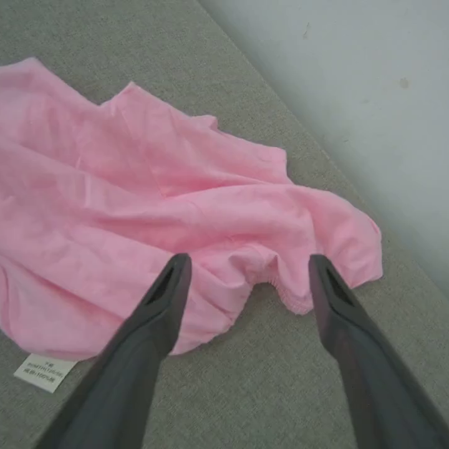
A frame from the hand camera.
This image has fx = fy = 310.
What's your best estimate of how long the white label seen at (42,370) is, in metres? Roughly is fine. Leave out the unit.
0.03
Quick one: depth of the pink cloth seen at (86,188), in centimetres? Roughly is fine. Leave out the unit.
21
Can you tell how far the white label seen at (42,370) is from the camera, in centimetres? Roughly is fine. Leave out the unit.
20
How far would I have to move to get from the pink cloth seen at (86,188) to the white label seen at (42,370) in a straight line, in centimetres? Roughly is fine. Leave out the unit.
12
